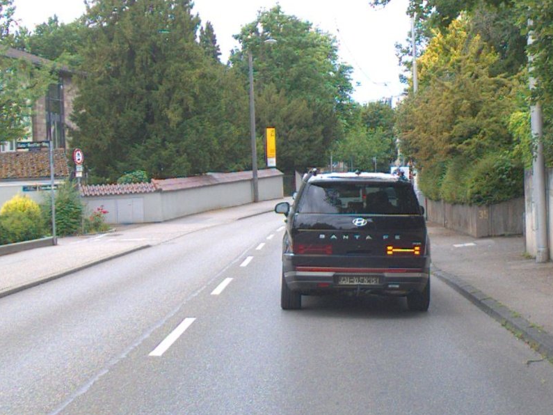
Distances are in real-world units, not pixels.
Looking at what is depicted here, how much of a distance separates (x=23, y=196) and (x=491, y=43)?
39495 mm

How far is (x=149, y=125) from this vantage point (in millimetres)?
61653

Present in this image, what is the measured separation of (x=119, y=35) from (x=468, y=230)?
3434 centimetres

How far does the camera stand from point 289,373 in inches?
387

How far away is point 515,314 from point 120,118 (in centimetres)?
5096

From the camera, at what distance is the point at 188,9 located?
61.6m

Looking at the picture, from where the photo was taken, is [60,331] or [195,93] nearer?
[60,331]

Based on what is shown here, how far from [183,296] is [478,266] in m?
7.11

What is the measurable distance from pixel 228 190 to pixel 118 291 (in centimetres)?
4618

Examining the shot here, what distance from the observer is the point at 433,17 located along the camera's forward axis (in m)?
22.5

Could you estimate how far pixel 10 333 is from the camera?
1410 cm

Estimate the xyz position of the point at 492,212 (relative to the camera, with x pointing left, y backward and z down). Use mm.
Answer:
(-5528, -28427, 105)

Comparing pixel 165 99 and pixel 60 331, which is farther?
pixel 165 99

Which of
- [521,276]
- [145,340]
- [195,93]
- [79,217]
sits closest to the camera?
[145,340]

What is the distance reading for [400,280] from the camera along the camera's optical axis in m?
13.2

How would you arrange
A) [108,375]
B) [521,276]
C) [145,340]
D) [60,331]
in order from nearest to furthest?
1. [108,375]
2. [145,340]
3. [60,331]
4. [521,276]

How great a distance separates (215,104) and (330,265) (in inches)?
2020

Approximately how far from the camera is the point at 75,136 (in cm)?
6120

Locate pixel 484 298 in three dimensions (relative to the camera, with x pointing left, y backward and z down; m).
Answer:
(-2.92, -15.63, 1.22)

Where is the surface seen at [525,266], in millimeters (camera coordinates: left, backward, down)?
(-4637, -20656, 1047)

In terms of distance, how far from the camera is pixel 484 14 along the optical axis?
22907mm

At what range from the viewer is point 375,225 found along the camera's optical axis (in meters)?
13.2

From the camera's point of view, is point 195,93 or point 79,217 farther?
point 195,93
